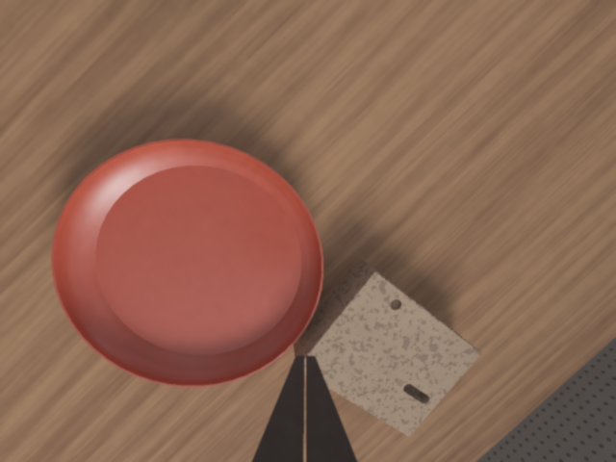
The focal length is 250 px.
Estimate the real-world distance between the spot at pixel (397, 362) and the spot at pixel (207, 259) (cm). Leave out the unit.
14.5

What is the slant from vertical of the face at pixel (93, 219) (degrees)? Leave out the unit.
51

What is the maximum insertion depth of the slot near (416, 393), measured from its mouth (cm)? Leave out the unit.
0.8

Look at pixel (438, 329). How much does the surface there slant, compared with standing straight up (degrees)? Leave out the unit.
90

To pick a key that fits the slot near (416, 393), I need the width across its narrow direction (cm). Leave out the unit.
0.7

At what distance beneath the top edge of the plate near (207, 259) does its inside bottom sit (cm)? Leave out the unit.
1.5

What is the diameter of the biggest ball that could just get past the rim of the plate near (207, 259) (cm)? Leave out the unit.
15.3

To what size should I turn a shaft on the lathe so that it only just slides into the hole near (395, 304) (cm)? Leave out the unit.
0.8

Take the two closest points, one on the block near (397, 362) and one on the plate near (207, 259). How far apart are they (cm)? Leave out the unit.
0.7

